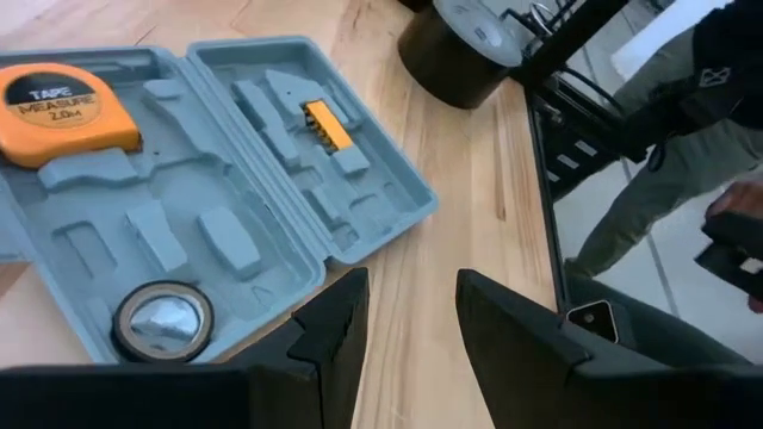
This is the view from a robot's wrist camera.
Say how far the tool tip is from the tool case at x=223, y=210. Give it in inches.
6.9 inches
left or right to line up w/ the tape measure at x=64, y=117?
left
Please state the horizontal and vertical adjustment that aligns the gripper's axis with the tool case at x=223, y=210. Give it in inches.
4.4 inches left; 0.9 inches down
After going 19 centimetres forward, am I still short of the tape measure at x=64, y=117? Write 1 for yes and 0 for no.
0
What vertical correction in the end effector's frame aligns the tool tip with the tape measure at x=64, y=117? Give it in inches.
1.4 inches up
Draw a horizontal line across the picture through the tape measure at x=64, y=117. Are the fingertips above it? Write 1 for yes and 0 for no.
0
